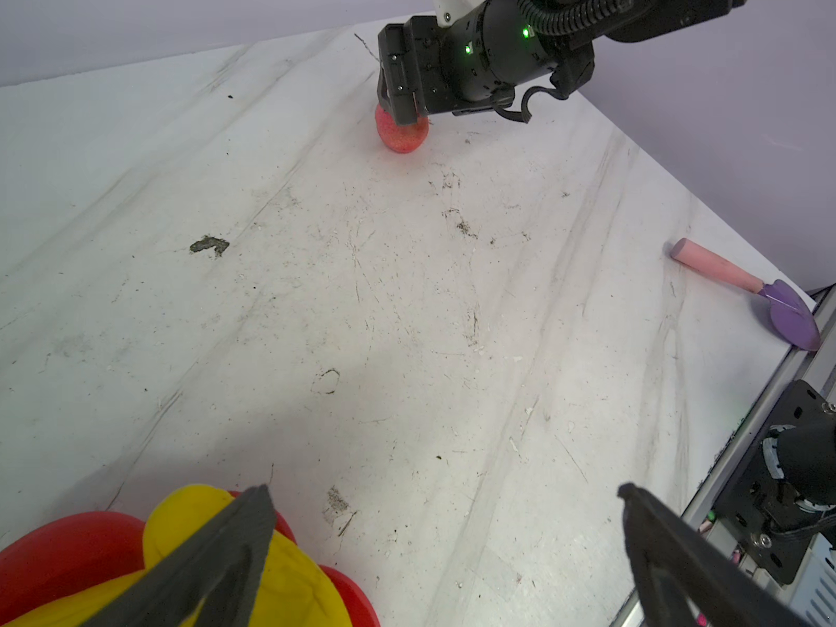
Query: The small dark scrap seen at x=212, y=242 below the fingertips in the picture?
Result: no
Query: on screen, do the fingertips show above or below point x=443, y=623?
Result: above
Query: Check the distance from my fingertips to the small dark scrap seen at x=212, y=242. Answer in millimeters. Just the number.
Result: 344
